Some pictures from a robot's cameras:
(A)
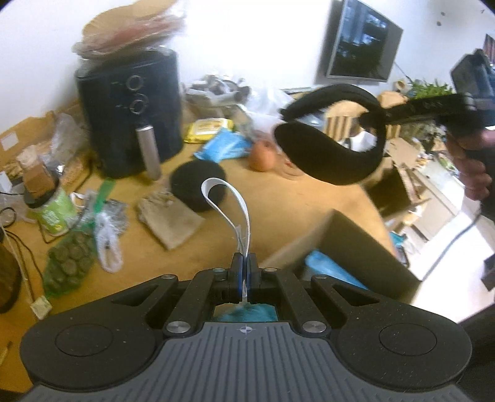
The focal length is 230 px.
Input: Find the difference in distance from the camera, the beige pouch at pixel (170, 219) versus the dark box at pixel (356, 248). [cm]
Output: The depth offset of the beige pouch at pixel (170, 219) relative to the dark box at pixel (356, 248) is 14.7 cm.
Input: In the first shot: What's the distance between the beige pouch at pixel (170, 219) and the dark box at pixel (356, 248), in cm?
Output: Between the beige pouch at pixel (170, 219) and the dark box at pixel (356, 248), the distance is 32.6 cm.
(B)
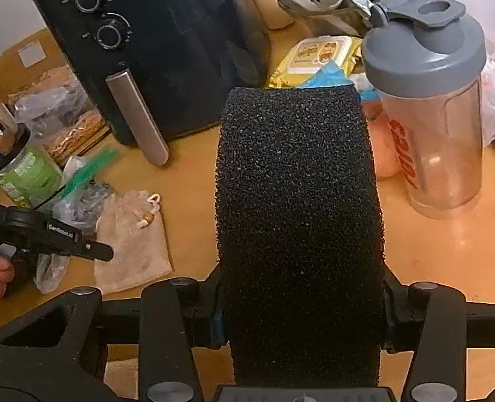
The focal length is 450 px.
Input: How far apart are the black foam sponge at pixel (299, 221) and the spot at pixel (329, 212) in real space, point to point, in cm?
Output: From the black foam sponge at pixel (299, 221) to the spot at pixel (329, 212) it is 0.7 cm.
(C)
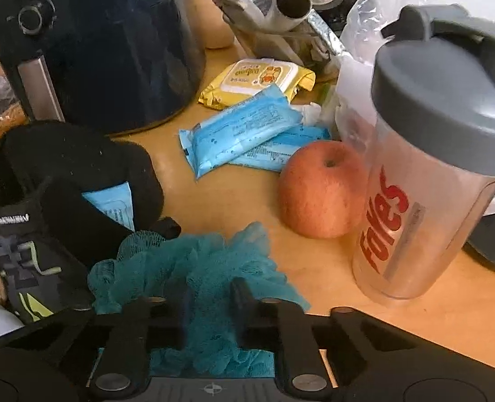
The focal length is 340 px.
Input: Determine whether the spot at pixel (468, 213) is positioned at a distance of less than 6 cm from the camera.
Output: No
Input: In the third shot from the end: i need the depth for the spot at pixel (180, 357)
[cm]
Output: The photo places the spot at pixel (180, 357) at a depth of 4.4 cm.
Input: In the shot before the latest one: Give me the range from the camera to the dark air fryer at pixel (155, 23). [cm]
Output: The camera's distance to the dark air fryer at pixel (155, 23) comes out to 47.9 cm.
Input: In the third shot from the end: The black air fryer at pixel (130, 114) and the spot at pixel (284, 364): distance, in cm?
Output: A straight line from the black air fryer at pixel (130, 114) to the spot at pixel (284, 364) would be 47.8 cm long.
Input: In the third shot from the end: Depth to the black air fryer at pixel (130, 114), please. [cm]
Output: From the lens, the black air fryer at pixel (130, 114) is about 39.4 cm away.
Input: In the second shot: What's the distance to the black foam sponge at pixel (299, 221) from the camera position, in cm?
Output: The camera sees the black foam sponge at pixel (299, 221) at a depth of 10.2 cm.
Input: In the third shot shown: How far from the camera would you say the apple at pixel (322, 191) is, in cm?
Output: The apple at pixel (322, 191) lies at roughly 23.5 cm from the camera.
